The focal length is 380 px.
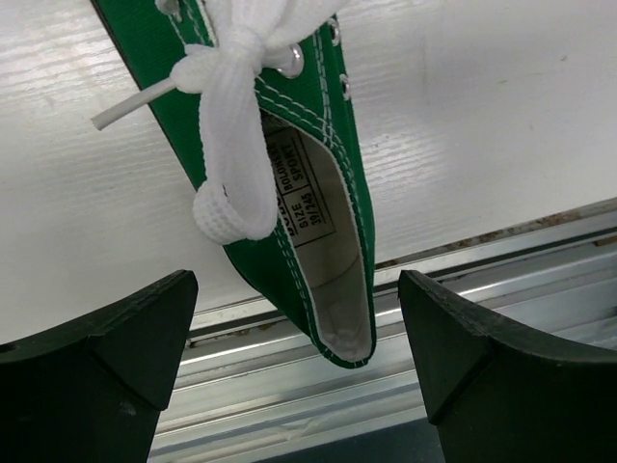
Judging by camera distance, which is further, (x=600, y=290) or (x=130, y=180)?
(x=600, y=290)

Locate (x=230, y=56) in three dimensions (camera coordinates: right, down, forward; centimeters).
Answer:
(-1.8, -4.0, 8.4)

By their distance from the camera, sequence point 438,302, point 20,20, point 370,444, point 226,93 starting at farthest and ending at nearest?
point 370,444
point 20,20
point 438,302
point 226,93

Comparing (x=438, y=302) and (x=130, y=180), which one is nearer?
(x=438, y=302)

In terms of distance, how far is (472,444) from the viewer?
85mm

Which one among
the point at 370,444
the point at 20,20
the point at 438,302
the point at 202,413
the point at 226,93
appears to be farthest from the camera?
the point at 370,444

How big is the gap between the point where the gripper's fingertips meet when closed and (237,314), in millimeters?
68

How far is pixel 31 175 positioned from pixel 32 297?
6.2 centimetres

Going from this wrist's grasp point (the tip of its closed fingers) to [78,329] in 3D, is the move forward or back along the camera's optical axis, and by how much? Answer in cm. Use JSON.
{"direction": "back", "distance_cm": 6.2}

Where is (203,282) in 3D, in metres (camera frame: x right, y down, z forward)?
(-0.054, 0.023, 0.191)

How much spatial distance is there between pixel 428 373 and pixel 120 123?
0.154m

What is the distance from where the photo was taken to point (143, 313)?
105 mm

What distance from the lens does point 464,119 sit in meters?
0.176

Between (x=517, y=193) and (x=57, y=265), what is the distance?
9.10 inches

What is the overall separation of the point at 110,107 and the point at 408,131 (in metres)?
0.130

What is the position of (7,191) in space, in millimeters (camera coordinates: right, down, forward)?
(-133, -20, 163)

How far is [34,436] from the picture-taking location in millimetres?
66

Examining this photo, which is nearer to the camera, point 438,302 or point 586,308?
point 438,302

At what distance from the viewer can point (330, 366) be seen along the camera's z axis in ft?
0.719

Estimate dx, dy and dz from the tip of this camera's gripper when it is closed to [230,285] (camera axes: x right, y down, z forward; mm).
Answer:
(-35, 9, 44)

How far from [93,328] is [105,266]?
0.105m

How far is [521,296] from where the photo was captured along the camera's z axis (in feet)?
0.720

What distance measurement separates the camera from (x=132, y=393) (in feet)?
0.324

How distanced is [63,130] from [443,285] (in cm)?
20.1

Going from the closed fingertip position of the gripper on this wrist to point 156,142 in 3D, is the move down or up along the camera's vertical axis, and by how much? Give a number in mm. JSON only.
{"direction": "up", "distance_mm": 57}

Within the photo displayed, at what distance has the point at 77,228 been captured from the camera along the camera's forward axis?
6.80 inches

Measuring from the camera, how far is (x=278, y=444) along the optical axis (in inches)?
9.34
